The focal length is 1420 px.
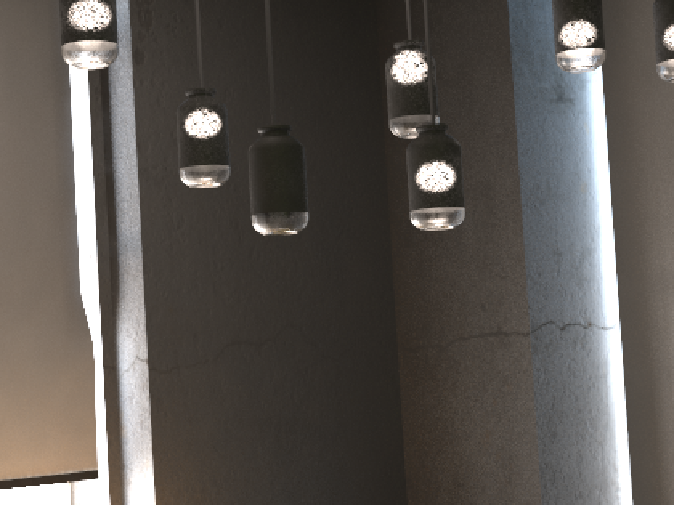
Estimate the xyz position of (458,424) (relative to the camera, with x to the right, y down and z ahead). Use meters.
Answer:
(0.44, 0.62, 5.14)

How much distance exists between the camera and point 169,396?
186 inches

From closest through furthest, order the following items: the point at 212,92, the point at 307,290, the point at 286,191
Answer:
the point at 286,191 → the point at 212,92 → the point at 307,290

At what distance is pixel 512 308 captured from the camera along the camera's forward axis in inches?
194

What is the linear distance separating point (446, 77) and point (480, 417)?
48.5 inches

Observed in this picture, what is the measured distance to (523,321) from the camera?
4.89m

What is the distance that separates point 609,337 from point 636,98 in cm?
85

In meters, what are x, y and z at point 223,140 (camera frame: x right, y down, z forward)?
(-0.27, -0.27, 3.36)

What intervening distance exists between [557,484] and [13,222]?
6.72ft

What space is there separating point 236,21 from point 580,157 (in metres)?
1.32

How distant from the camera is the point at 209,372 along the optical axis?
4.85 meters

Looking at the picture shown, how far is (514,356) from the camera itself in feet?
16.2

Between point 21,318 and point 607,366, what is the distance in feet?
6.77

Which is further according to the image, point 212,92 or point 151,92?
point 151,92

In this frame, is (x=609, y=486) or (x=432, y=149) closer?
(x=432, y=149)

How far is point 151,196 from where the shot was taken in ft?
15.6

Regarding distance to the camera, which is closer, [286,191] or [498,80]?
[286,191]

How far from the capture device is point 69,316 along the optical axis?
477 centimetres

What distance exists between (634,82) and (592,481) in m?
1.41

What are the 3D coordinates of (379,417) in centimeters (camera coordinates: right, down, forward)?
(16, 62, 531)

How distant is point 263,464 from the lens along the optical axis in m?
4.96

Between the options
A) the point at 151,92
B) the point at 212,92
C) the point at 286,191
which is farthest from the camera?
the point at 151,92

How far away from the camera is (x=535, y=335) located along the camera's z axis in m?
4.88
